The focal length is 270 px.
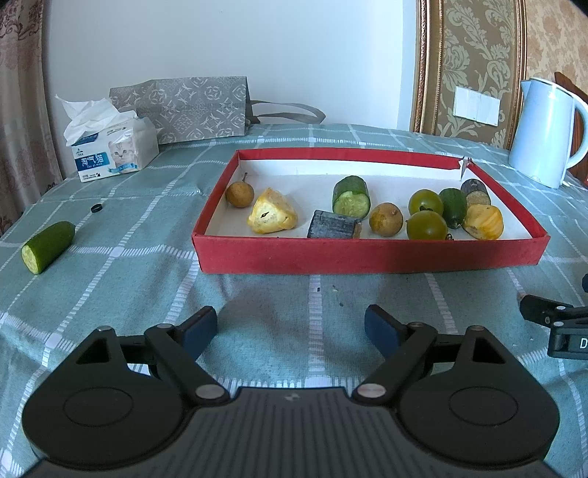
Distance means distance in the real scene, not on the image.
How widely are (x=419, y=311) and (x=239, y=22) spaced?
0.806 meters

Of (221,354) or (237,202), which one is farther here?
(237,202)

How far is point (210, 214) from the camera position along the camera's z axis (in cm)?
21.1

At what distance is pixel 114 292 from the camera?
175 millimetres

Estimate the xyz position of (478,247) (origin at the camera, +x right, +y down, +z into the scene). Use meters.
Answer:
(0.140, 0.002, 0.173)

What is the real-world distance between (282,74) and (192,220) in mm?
614

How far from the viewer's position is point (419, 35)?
48.9cm

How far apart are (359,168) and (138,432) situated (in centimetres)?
33.8

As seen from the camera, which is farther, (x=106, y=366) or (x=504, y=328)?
(x=504, y=328)

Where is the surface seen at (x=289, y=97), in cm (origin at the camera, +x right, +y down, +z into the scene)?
(-0.9, -41.7, 70.1)

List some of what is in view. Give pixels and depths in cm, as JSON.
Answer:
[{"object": "tabletop", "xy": [110, 257], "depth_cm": 20.8}, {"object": "tissue pack", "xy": [110, 146], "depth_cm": 33.8}, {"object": "red box", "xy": [371, 253], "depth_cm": 17.6}]

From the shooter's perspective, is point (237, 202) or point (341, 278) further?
point (237, 202)

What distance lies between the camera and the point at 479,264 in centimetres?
18.7

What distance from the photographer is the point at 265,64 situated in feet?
2.115

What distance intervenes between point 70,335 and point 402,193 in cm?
34.3

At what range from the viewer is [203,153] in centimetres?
41.7

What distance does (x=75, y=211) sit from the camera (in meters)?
0.276

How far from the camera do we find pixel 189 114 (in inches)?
17.58
